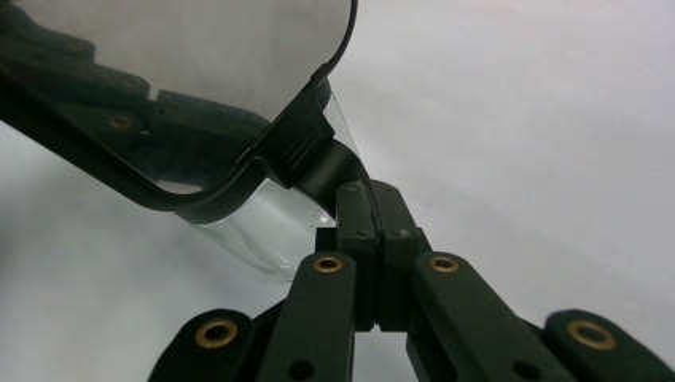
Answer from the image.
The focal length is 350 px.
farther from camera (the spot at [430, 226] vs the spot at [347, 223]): the spot at [430, 226]
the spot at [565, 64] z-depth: 7.2 inches
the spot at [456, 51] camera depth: 8.5 inches
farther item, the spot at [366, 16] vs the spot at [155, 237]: the spot at [366, 16]
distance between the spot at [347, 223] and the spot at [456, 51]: 7.1 inches
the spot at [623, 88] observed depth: 6.5 inches
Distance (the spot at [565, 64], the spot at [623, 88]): 1.2 inches
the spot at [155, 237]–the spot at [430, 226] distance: 6.4 inches
